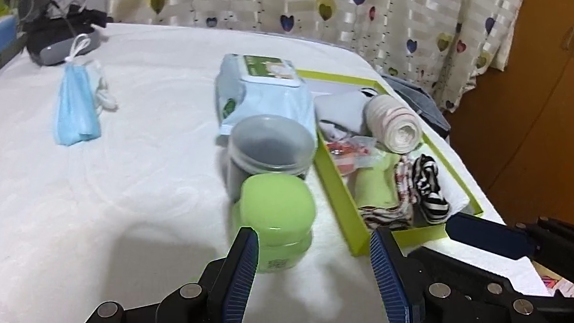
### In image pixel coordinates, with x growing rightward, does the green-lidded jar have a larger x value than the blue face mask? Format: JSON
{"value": "yes"}

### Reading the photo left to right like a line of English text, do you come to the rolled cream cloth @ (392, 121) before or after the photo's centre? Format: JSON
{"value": "after"}

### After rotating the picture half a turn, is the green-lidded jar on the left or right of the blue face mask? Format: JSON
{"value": "left"}

